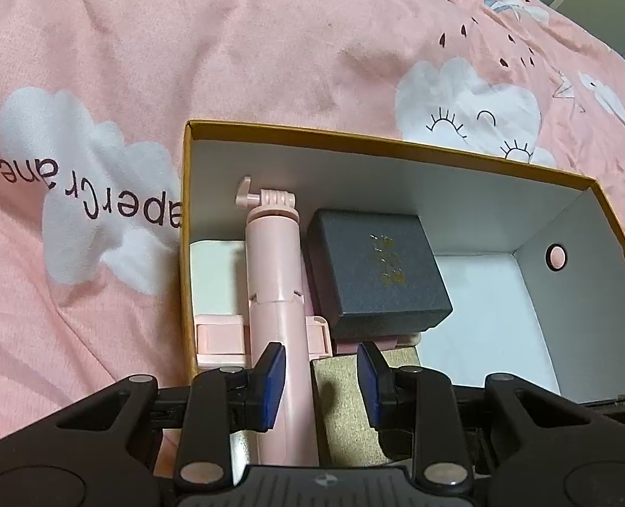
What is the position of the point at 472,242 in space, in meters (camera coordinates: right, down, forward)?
(0.133, -0.009, 0.327)

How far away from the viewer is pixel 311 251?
25.8 cm

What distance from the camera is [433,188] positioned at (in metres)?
0.25

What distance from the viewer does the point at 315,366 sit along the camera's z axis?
197 millimetres

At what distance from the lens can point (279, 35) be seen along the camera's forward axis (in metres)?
0.27

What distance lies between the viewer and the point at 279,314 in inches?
7.53

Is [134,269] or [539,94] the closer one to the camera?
[134,269]

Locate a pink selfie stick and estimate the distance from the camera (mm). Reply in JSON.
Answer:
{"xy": [271, 261], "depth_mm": 202}

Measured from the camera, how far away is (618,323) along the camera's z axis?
0.816 feet

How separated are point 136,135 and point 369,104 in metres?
0.18

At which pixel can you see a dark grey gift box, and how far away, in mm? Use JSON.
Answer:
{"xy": [379, 265], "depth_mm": 241}

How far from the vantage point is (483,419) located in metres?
0.09

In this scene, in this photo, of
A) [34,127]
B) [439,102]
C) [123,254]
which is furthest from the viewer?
[439,102]

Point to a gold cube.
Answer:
(352, 399)

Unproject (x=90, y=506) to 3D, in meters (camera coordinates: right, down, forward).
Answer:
(-0.034, 0.038, 0.048)

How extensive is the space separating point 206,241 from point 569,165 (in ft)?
1.57

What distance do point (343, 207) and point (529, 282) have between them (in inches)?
8.19

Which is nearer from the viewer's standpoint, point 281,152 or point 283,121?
point 281,152

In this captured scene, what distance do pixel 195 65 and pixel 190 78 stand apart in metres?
0.01

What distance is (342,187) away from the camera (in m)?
0.24
